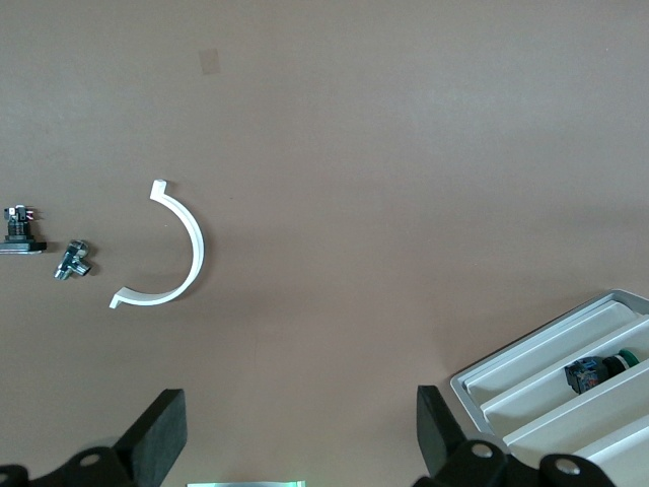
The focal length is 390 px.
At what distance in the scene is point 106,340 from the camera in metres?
0.580

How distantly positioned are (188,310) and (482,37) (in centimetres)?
54.6

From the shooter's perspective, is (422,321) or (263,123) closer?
(263,123)

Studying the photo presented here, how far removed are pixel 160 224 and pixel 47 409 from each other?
35.3cm

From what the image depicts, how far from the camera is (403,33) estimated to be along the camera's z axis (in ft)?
1.630

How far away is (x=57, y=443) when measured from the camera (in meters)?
0.617

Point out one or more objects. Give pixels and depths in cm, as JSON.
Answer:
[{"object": "green-capped button", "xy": [600, 370], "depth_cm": 48.0}]

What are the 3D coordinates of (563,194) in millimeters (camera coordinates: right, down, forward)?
(329, -75, 545)

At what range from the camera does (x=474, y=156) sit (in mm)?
532

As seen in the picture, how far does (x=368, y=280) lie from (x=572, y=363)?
284mm

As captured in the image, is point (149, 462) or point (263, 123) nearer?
point (149, 462)

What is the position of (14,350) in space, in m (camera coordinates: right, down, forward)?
(-0.467, 0.153, 0.581)

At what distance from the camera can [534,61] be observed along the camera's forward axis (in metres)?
0.506

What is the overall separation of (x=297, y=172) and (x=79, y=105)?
29.6cm

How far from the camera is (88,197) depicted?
0.534 m

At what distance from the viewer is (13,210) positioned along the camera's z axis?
52.2 cm

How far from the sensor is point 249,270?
0.561 metres

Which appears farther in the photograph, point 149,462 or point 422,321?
point 422,321
